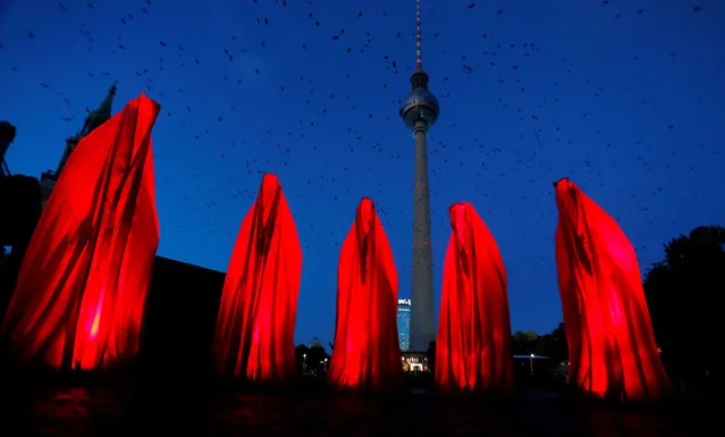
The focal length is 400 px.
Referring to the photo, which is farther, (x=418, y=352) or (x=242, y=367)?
(x=418, y=352)

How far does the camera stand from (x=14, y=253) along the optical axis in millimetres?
7344

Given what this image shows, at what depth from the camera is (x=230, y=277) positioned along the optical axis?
8977mm

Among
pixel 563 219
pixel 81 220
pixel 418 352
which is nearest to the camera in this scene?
pixel 81 220

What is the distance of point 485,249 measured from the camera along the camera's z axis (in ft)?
28.9

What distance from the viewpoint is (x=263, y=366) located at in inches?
333

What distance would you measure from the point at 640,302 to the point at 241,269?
7.75m

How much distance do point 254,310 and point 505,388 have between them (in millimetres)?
5395

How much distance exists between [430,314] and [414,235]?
10430 millimetres

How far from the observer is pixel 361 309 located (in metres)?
8.79

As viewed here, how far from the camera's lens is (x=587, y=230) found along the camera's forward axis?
7152mm

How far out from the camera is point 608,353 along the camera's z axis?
21.1ft

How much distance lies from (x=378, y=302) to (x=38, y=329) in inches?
232

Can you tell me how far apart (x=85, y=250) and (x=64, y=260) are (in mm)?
308

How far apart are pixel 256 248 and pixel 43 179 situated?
90.2 ft

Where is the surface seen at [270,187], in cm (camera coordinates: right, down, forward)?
(-223, -74, 959)

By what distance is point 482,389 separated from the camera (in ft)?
25.7

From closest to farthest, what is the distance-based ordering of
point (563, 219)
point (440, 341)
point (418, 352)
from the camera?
point (563, 219)
point (440, 341)
point (418, 352)

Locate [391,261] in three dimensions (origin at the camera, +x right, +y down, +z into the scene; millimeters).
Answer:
(702, 1026, 9414)

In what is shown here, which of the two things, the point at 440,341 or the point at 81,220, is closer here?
the point at 81,220

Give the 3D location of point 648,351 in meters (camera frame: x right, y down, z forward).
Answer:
(4.50, 2.09, 6.23)

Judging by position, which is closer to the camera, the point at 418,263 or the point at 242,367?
the point at 242,367

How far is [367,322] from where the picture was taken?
28.3 ft
